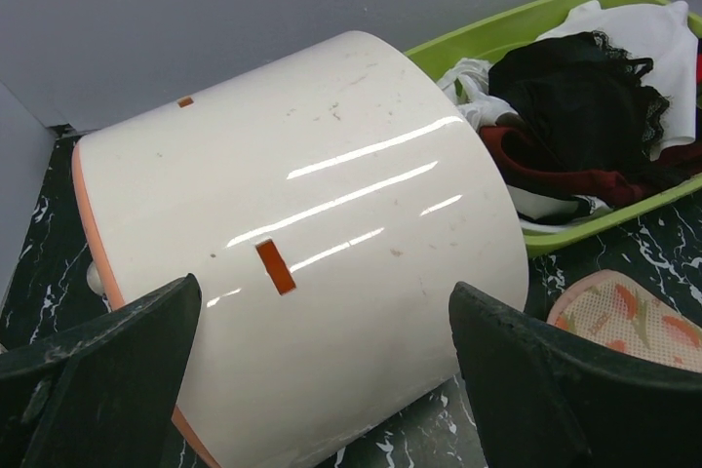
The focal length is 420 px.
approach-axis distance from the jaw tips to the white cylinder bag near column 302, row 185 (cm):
4.8
